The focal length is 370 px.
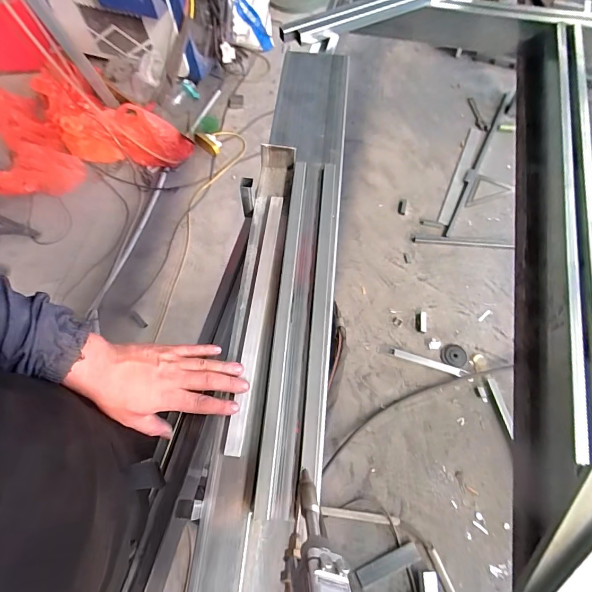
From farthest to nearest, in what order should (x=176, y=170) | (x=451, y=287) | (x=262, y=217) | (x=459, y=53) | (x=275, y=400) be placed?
(x=459, y=53)
(x=176, y=170)
(x=451, y=287)
(x=262, y=217)
(x=275, y=400)

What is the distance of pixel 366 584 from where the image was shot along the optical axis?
1.120 meters

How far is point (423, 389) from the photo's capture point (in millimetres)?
1335

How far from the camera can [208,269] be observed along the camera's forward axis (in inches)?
61.09

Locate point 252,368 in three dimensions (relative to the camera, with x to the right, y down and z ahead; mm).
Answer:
(-60, 101, 511)

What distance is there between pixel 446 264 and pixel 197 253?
1049 mm

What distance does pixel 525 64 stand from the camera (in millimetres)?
1003

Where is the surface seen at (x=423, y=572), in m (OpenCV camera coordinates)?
(0.381, 0.831, 1.110)

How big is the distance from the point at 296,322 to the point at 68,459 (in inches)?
12.62

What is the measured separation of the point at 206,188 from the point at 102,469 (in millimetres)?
1532

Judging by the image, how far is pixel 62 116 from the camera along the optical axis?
1635 mm

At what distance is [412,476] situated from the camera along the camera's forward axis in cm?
123.1

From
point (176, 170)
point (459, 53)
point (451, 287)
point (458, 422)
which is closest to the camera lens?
point (458, 422)

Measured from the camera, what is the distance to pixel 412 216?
1.619 metres

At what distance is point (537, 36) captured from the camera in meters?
0.978

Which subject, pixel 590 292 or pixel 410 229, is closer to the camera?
pixel 590 292

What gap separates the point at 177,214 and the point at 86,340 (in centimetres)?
135.1

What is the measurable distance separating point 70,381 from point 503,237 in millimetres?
1644

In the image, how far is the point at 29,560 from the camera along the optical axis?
0.759 feet

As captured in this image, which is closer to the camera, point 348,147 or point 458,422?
point 458,422

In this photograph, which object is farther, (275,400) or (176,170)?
(176,170)

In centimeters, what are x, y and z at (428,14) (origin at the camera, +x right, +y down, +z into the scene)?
(36.1, -76.7, 100.8)

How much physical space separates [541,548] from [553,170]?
2.430 feet
